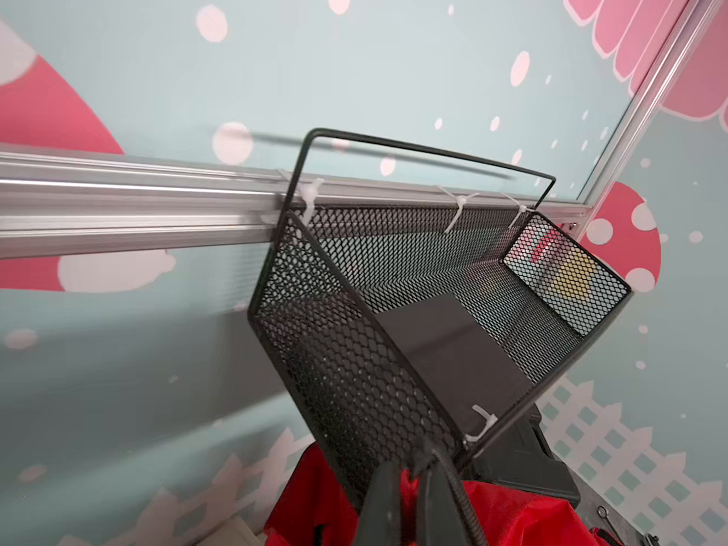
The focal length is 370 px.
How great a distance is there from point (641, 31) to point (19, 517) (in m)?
0.818

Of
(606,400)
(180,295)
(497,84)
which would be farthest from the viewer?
(606,400)

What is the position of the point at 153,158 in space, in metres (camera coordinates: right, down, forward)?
(-0.115, -0.060, 0.220)

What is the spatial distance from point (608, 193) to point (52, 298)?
27.17 inches

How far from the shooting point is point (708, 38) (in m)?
0.463

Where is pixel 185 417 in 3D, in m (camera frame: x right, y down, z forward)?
(-0.163, 0.126, 0.364)

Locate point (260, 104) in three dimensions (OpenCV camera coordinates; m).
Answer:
(-0.064, -0.101, 0.246)

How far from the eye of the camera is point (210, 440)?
1.333 feet

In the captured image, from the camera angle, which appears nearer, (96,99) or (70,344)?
(96,99)

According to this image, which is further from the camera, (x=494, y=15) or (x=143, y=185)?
(x=494, y=15)

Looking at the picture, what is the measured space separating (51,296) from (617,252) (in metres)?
0.699

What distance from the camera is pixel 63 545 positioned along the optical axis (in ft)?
1.092

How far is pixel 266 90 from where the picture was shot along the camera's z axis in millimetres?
245

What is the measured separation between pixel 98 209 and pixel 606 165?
670 mm

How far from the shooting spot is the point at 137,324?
0.276 metres

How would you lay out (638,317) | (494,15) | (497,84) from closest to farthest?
1. (494,15)
2. (497,84)
3. (638,317)

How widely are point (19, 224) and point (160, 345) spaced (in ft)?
0.424

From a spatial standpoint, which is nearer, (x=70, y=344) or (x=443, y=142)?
(x=70, y=344)

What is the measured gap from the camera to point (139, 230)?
22.2cm

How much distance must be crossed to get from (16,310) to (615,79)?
2.289 feet

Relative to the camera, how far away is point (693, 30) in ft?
1.542

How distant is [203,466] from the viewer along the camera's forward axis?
1.383ft

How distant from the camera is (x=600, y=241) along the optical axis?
0.594 metres
